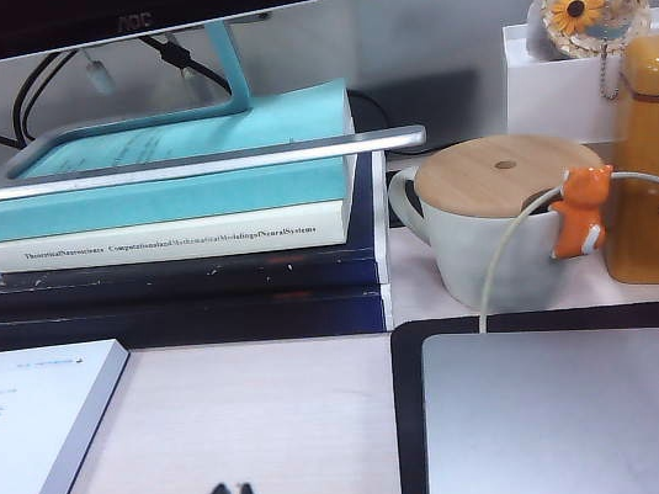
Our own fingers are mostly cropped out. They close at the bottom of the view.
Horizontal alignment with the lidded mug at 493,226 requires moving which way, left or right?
right

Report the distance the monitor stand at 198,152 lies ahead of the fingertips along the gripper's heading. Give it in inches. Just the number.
12.6

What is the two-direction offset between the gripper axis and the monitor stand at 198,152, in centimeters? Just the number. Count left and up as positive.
(6.3, -5.3)

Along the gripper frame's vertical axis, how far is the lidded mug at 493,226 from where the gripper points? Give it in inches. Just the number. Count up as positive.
-2.1

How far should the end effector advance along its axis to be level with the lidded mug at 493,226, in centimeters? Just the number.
21.0

